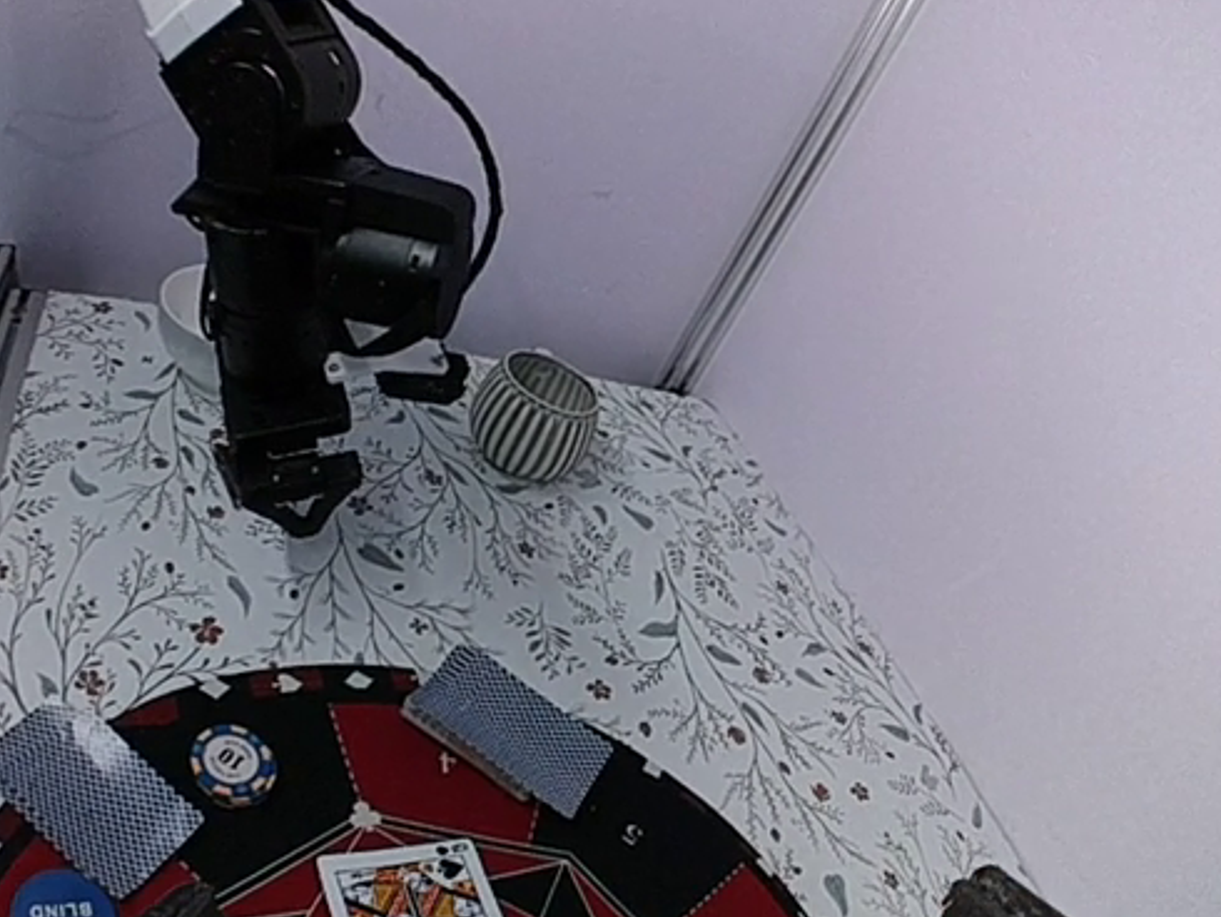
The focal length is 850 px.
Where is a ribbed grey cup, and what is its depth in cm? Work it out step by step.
Location: (536, 412)
Edges: (484, 387), (587, 451)
Size in the image = sqrt((587 - 484)^2 + (451 - 387)^2) = 121 px
True size: about 9.5 cm
Depth = focal length * true size / size in the image = 850 * 9.5 / 121 = 66.7 cm
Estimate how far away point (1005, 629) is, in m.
0.63
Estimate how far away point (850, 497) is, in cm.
78.4
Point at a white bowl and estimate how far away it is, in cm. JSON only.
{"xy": [178, 332], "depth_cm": 54.0}
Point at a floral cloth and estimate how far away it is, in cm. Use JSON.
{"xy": [654, 591], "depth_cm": 65.0}
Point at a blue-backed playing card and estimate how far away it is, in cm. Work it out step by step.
Location: (477, 706)
Edges: (432, 675), (588, 786)
Size in the image = sqrt((588 - 432)^2 + (786 - 675)^2) = 191 px
True size: about 10.8 cm
Depth = focal length * true size / size in the image = 850 * 10.8 / 191 = 48.1 cm
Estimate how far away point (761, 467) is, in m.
0.89
